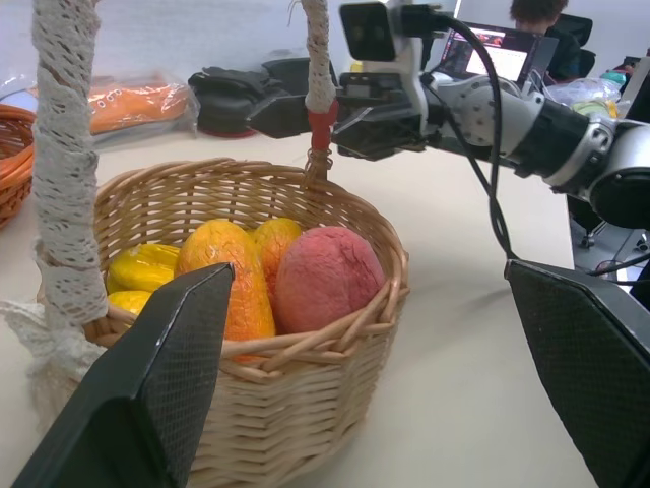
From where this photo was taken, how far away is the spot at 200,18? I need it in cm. The spot at 200,18 has a depth from the camera of 76.9 centimetres.
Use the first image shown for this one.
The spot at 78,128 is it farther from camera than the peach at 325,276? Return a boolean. False
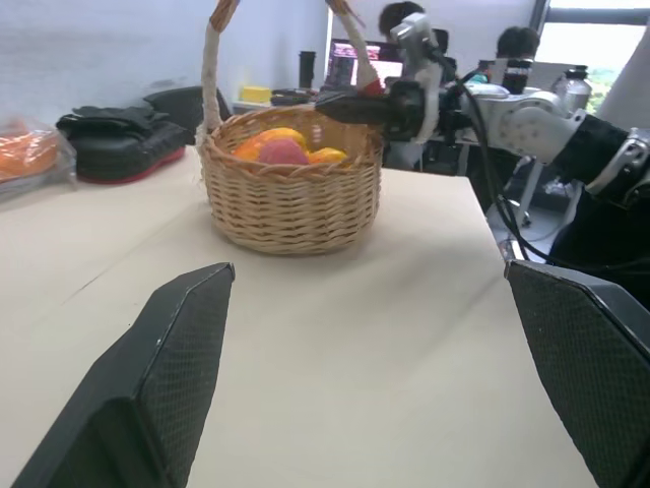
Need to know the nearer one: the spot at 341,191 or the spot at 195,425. Comparing the spot at 341,191 and the spot at 195,425, the smaller distance from the camera belongs to the spot at 195,425.
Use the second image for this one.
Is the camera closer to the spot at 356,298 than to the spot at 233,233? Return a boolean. True
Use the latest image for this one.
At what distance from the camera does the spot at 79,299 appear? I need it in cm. The spot at 79,299 lies at roughly 32.2 centimetres from the camera.
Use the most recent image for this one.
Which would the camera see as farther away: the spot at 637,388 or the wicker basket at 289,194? Comparing the wicker basket at 289,194 and the spot at 637,388, the more distant object is the wicker basket at 289,194.
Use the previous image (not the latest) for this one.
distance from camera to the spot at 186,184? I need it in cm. In camera coordinates, the spot at 186,184 has a depth of 29.5 centimetres.
